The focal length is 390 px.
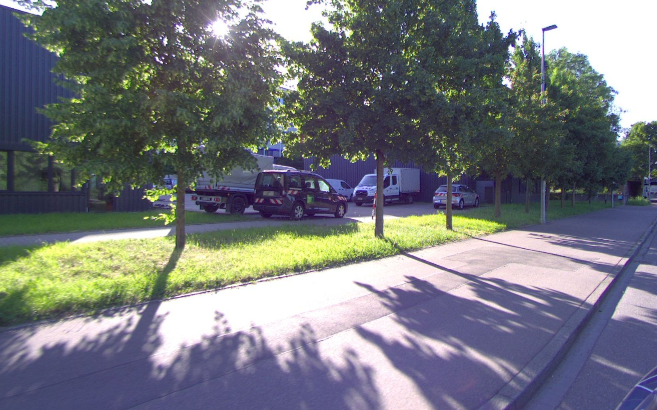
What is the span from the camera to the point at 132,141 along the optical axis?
658 centimetres

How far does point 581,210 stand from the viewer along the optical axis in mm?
26276

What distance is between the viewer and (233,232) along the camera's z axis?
9970mm

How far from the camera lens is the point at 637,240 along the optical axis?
38.7ft

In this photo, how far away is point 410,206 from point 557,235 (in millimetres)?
11976

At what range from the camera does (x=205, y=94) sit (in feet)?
22.9

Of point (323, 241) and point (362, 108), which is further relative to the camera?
point (323, 241)

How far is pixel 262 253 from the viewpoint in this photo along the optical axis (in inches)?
309

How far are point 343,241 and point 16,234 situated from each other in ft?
25.7

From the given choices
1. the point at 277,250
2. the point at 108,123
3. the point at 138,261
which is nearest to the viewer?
the point at 108,123

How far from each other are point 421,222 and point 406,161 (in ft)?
16.9

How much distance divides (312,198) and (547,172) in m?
9.93

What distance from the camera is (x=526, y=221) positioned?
1667 centimetres

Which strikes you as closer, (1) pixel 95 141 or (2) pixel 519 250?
(1) pixel 95 141

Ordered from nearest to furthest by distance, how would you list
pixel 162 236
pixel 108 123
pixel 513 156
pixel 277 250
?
pixel 108 123, pixel 277 250, pixel 162 236, pixel 513 156

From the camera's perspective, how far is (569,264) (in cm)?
770

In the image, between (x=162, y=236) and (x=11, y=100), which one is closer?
(x=162, y=236)

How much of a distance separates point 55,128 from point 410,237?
26.3 feet

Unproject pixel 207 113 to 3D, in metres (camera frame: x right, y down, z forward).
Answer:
(-2.30, -1.68, 7.44)

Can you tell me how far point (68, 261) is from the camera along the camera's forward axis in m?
6.61

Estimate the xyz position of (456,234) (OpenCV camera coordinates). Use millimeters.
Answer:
(3836, 839, 11727)

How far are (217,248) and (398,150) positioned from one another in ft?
13.9

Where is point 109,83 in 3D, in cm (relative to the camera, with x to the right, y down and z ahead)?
(-365, -195, 655)
